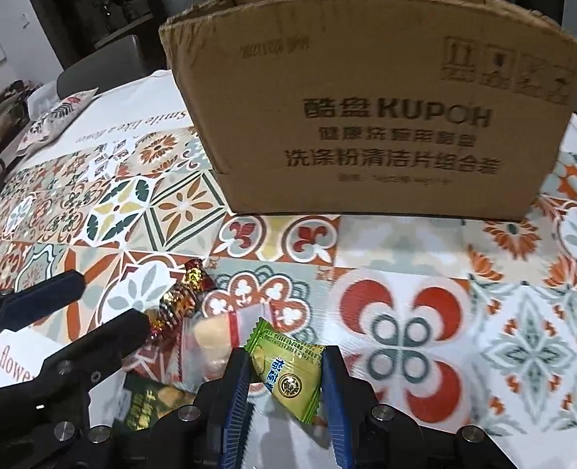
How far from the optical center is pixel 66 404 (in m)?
0.069

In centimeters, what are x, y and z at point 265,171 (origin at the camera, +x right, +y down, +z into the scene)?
(-1.5, -4.1, 19.7)

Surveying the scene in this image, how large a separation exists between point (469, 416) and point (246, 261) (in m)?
0.177

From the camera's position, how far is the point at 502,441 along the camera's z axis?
0.109m

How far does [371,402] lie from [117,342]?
4.06 inches

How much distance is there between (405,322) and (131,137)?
0.429 metres

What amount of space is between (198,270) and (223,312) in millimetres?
33

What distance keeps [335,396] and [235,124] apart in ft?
0.491

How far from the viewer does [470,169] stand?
6.55 inches

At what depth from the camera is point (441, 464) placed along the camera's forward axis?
0.054 metres

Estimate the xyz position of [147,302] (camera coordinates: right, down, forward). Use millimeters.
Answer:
(-106, 49, 208)

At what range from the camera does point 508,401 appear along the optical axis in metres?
0.122

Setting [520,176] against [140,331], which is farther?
[520,176]

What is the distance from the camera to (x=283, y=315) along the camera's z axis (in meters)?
0.184

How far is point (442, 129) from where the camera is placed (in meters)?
0.149

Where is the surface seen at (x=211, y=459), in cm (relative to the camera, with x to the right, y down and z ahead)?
(-1.9, 5.4, 5.7)

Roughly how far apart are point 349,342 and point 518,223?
0.558ft

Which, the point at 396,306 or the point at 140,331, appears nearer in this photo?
the point at 140,331

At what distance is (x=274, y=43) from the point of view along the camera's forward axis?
0.126m

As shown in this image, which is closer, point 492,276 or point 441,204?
point 492,276

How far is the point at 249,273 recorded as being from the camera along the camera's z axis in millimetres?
208

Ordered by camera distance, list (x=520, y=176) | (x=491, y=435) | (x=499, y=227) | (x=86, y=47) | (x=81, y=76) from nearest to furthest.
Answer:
(x=491, y=435) < (x=520, y=176) < (x=499, y=227) < (x=81, y=76) < (x=86, y=47)

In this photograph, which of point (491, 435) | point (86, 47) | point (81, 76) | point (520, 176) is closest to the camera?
point (491, 435)
